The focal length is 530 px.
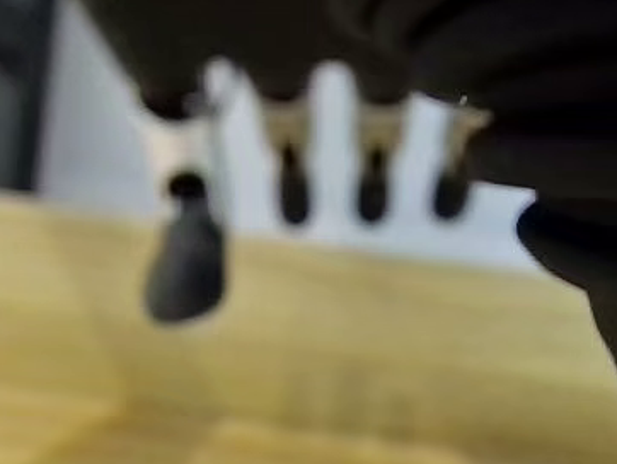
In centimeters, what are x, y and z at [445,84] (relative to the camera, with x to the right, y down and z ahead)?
(1.8, -1.9, 7.2)

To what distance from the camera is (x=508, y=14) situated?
0.061m

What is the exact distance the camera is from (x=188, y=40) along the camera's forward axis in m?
0.103

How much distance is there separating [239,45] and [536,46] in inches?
2.28

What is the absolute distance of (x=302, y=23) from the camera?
9.8 centimetres

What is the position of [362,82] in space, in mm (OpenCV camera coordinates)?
(12, -32, 123)

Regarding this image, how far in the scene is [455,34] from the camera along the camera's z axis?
0.067 m

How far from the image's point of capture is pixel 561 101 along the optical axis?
0.200 feet

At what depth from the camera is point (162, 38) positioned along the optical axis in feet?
0.336

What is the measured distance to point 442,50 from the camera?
2.72 inches

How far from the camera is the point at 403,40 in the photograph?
74 mm

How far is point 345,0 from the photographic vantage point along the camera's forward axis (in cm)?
7.4

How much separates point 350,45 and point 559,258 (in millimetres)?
57

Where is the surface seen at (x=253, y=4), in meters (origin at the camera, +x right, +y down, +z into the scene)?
(-0.008, -0.036, 0.094)

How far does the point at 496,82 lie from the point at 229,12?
0.162ft
